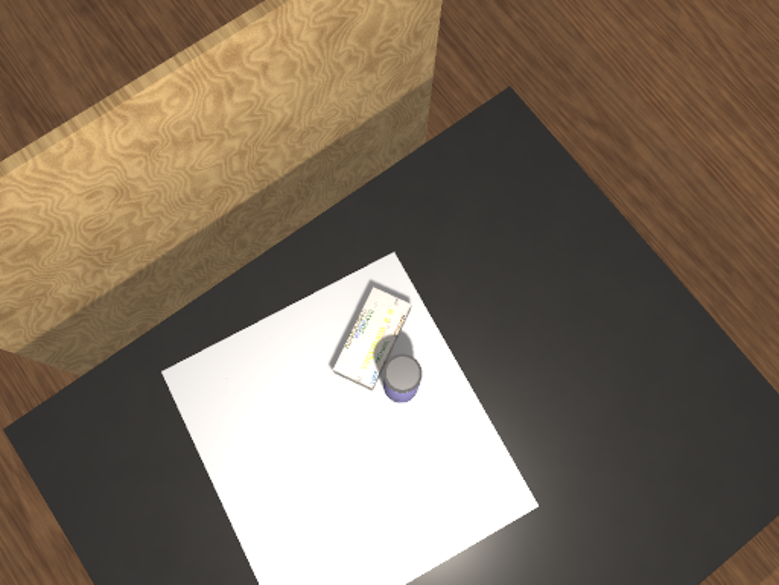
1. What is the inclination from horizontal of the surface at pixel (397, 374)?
~0°.
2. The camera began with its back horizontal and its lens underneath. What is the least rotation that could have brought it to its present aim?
~15°.
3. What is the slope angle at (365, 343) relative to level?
~0°.
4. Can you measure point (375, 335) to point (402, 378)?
~13 centimetres.
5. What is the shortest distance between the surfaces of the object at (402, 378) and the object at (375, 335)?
~1 centimetre.
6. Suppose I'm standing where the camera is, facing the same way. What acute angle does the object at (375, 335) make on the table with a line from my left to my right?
~65°.
